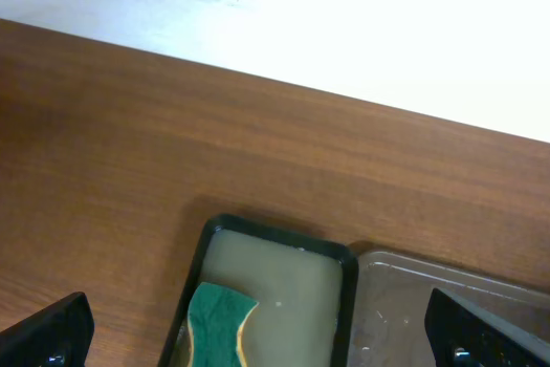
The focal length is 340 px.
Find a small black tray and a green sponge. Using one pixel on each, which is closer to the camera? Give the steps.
Small black tray: at (224, 221), depth ≈ 43.1 cm
Green sponge: at (220, 307), depth ≈ 37.1 cm
Compare the depths: 37.1 < 43.1
Closer to the camera: green sponge
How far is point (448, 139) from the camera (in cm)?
55.0
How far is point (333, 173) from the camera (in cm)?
50.0
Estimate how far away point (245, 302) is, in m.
0.37
